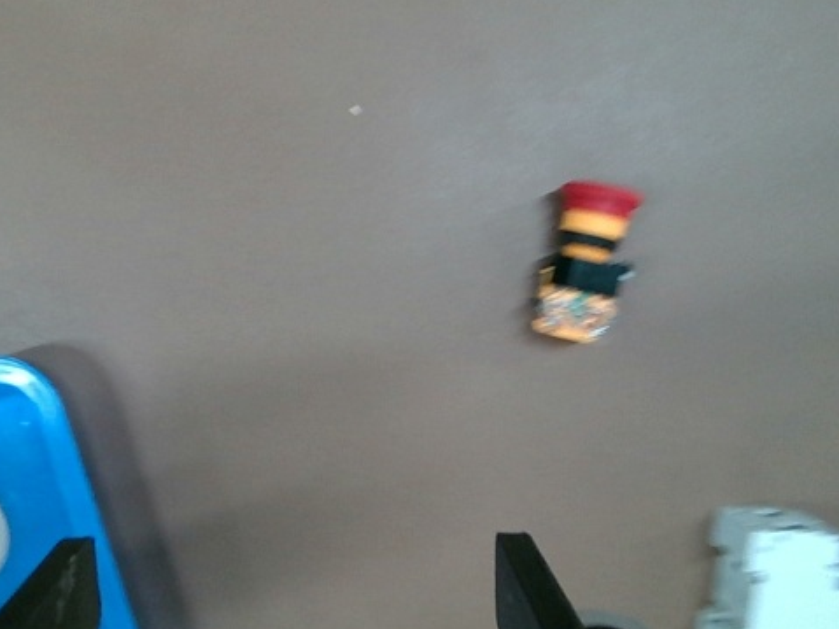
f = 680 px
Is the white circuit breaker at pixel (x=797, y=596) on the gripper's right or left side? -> right
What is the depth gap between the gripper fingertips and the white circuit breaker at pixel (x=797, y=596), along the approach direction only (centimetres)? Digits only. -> 14.6
